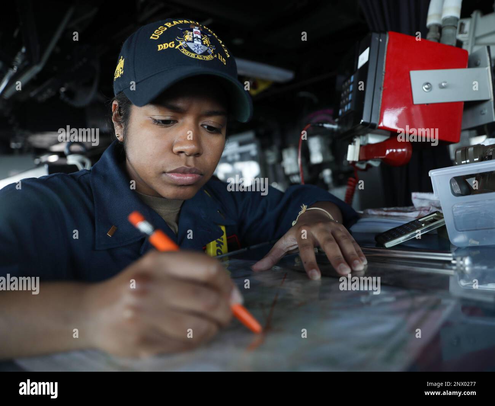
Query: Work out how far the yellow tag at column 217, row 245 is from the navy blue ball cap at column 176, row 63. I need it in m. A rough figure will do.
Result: I get 0.30 m.
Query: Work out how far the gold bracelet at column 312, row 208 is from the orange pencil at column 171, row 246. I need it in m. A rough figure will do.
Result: I get 0.39 m.
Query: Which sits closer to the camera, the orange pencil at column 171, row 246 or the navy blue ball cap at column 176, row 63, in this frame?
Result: The orange pencil is the nearer one.
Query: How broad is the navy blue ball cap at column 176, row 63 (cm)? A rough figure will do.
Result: Around 15 cm, I'd say.
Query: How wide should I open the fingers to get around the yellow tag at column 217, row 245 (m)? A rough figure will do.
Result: 0.03 m or so.
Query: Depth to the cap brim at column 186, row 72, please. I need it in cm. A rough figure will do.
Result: I'd estimate 63 cm.
